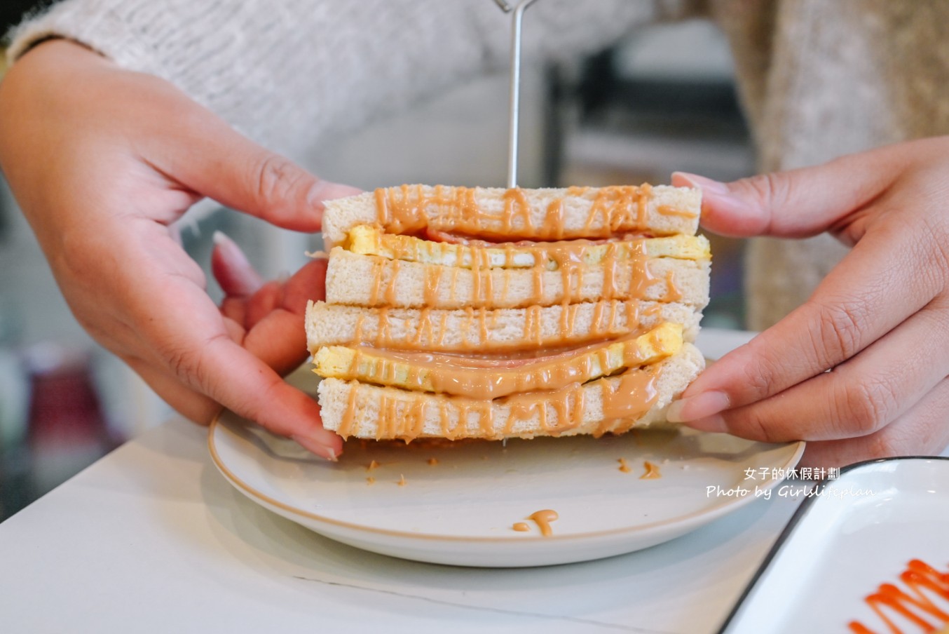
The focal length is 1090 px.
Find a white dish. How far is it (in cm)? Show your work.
Location: (498, 489)
Edge pixels: (219, 466), (774, 485)
Size in pixels = sqrt((774 - 219)^2 + (485 - 466)^2) = 555 px
True size: about 16.0 cm
Depth = focal length * true size / size in pixels = 1090 * 16.0 / 555 = 31.4 cm
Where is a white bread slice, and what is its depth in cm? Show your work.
Location: (488, 325)
Edge pixels: (307, 331), (699, 317)
Size in pixels = sqrt((699 - 307)^2 + (331 - 317)^2) = 392 px
True size: about 11.9 cm
Depth = focal length * true size / size in pixels = 1090 * 11.9 / 392 = 33.1 cm
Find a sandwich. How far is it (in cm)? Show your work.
Location: (509, 311)
Edge pixels: (307, 330), (708, 290)
Size in pixels = sqrt((708 - 307)^2 + (330 - 290)^2) = 403 px
True size: about 12.1 cm
Depth = focal length * true size / size in pixels = 1090 * 12.1 / 403 = 32.7 cm
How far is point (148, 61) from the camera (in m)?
0.41
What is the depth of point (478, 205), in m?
0.33
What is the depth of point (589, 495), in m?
0.31
